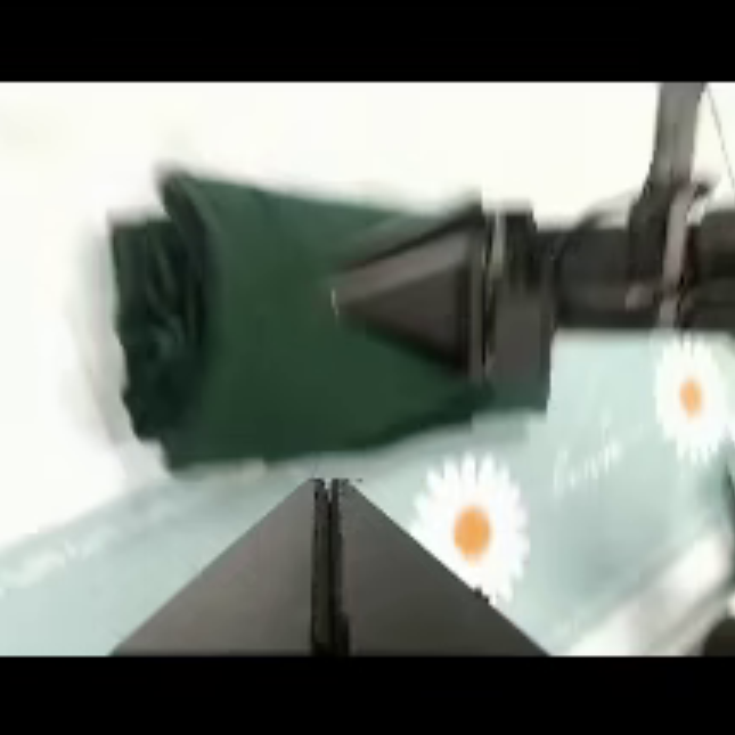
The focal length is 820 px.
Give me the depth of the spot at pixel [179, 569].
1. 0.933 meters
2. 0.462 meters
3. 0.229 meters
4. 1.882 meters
2.

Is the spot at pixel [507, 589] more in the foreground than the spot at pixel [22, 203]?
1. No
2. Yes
1.

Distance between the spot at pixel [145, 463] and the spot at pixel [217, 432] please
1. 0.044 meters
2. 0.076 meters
1.

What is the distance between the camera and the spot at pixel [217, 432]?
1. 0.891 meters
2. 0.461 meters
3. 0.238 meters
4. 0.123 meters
2.

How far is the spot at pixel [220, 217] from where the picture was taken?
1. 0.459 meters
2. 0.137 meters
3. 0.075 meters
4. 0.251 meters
1.

